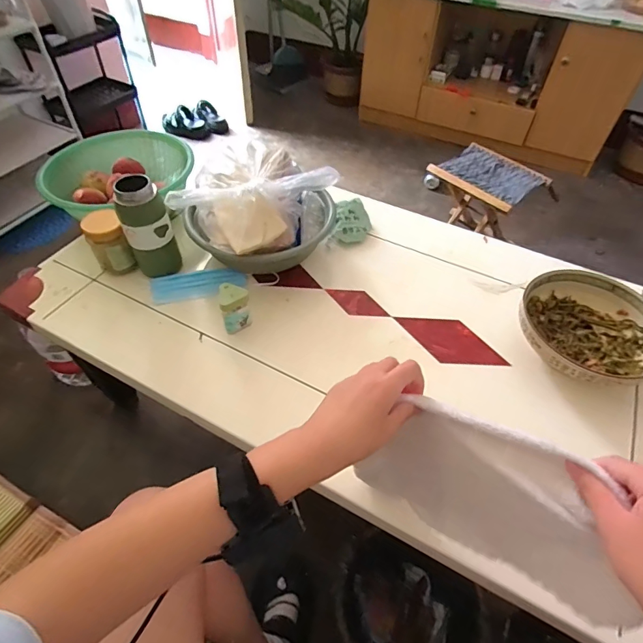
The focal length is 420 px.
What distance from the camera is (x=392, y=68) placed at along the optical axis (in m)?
1.87

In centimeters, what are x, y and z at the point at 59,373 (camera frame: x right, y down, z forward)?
(-70.2, 13.9, 112.5)

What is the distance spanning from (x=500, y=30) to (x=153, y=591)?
2.28m

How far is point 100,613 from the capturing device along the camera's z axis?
11.86 inches

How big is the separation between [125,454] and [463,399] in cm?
85.6

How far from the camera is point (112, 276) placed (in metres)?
0.81

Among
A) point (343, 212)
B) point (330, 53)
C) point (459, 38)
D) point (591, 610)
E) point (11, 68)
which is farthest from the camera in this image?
point (330, 53)

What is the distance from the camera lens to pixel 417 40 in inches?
68.40

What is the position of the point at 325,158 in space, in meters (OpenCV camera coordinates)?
(0.016, -0.729, 1.877)

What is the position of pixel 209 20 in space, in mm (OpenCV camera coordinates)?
(-589, -1585, 2216)

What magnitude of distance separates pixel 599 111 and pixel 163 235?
1725mm

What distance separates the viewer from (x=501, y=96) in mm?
1828

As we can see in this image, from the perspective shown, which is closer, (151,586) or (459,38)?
(151,586)

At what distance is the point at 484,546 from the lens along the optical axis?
432 millimetres

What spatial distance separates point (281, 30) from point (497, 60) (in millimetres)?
1052

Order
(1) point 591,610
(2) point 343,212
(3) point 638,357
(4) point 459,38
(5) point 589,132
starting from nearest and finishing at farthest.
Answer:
(1) point 591,610 → (3) point 638,357 → (2) point 343,212 → (5) point 589,132 → (4) point 459,38

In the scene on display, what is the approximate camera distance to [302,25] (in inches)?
81.34

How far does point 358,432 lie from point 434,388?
0.35 m

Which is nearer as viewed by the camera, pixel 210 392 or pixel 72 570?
pixel 72 570

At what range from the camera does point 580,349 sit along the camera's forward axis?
681 millimetres

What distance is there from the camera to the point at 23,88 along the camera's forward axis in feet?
4.49

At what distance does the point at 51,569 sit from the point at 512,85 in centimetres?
220.6

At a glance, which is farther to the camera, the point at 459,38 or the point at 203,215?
the point at 459,38
